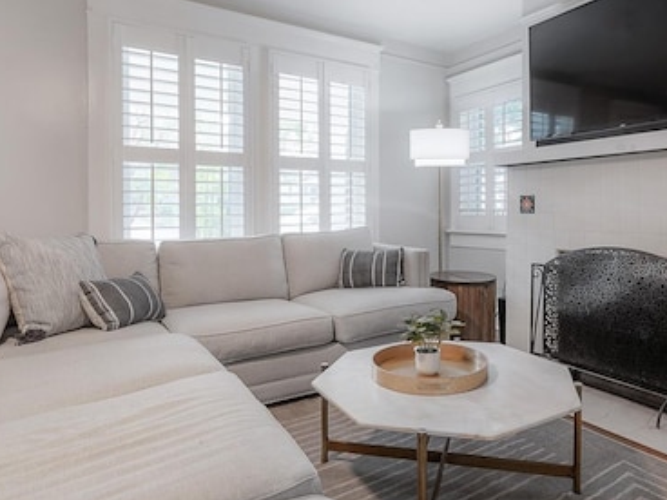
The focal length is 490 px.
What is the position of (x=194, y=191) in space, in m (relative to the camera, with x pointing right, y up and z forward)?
(-0.89, 0.40, 3.46)

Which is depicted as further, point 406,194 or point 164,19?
point 406,194

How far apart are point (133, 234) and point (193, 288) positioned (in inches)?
22.8

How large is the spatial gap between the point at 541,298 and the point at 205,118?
8.24ft

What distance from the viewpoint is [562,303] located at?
2700mm

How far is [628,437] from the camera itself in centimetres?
202

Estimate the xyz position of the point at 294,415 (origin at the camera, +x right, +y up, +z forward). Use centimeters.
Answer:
(-17, -82, 250)

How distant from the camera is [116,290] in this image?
2.59 metres

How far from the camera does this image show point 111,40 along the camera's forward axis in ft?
10.5

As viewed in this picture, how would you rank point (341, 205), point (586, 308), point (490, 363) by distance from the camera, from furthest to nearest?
point (341, 205), point (586, 308), point (490, 363)

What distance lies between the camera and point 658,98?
2219mm

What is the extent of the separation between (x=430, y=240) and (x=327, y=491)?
301 centimetres

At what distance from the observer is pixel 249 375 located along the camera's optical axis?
2.58 m

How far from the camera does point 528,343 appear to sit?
3.12m

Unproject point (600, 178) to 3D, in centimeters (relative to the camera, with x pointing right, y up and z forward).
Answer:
(151, 40, 255)

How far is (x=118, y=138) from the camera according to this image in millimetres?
3254

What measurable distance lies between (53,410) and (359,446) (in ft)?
3.25

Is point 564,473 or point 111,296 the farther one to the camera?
point 111,296

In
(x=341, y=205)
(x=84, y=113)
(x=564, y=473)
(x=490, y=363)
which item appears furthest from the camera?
(x=341, y=205)

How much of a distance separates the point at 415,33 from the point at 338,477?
11.3 ft

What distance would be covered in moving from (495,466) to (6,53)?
331cm

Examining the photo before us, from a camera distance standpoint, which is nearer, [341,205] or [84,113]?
[84,113]

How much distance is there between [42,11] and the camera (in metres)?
3.09
